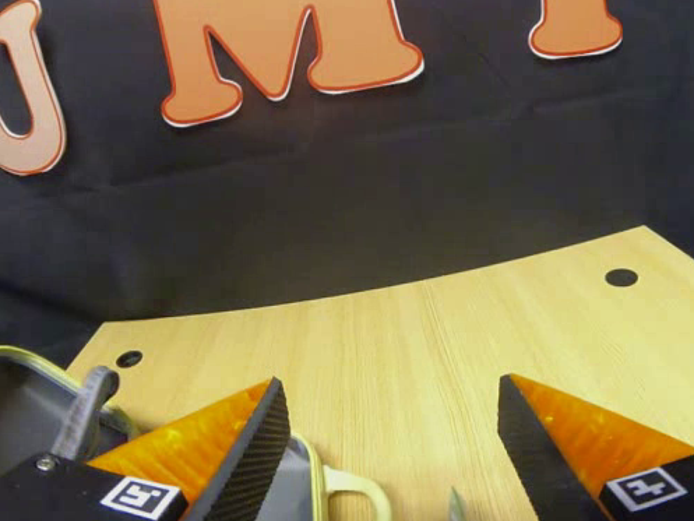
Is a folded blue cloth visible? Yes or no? No
